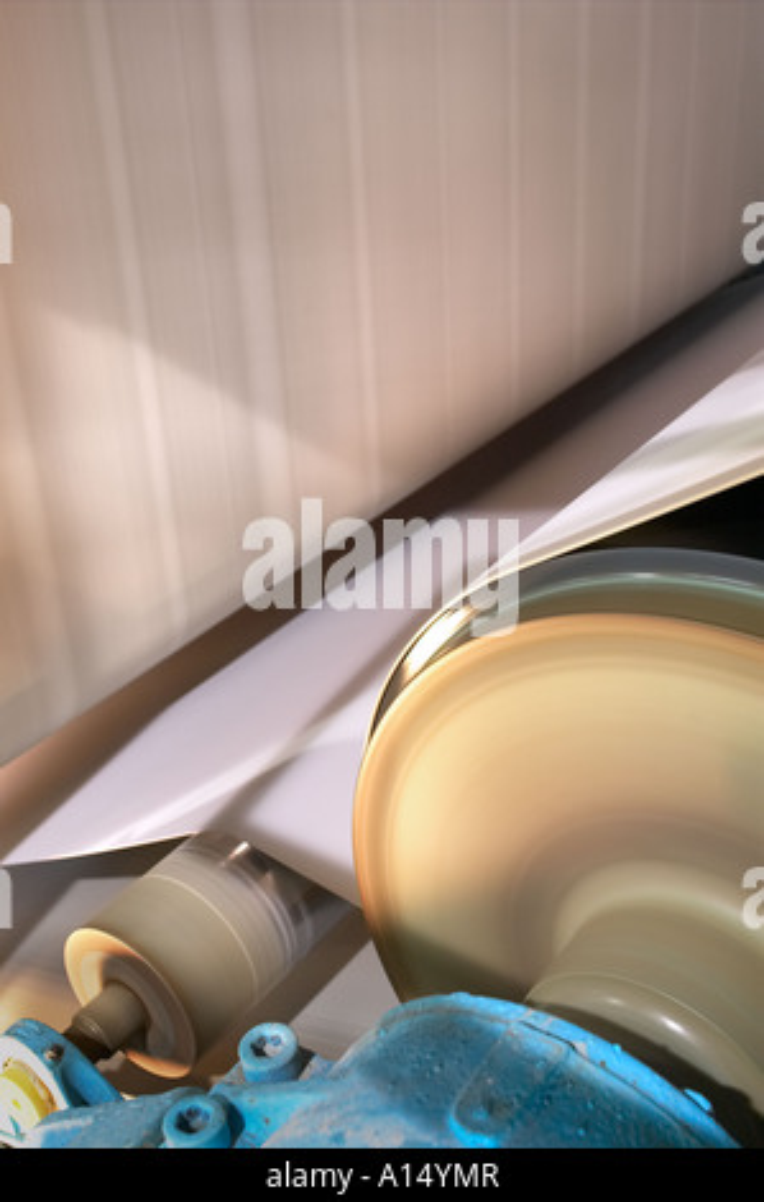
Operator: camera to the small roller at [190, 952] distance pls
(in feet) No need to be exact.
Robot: Roughly 7 ft.
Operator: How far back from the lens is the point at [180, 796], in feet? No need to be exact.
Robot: It's roughly 8 ft from the lens.
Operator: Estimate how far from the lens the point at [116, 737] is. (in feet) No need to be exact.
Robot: I'd say 8 ft.
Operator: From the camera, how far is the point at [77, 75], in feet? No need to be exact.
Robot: I'd estimate 6 ft.
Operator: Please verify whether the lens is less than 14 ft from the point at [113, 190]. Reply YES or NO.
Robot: YES
